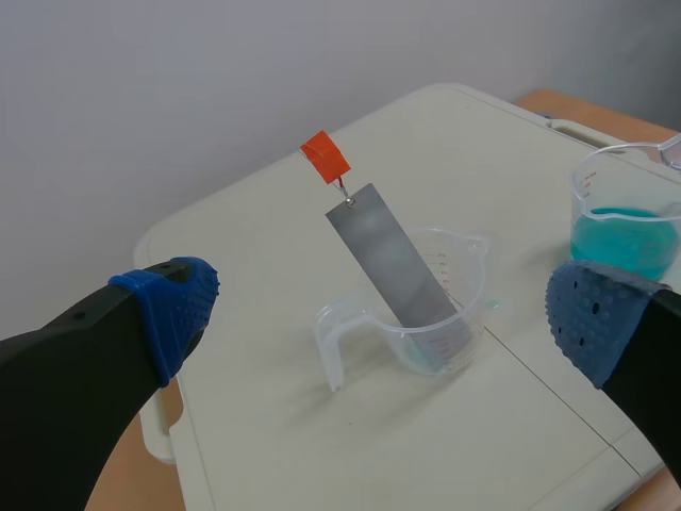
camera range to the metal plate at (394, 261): 32cm
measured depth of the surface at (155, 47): 58cm
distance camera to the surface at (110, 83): 58cm
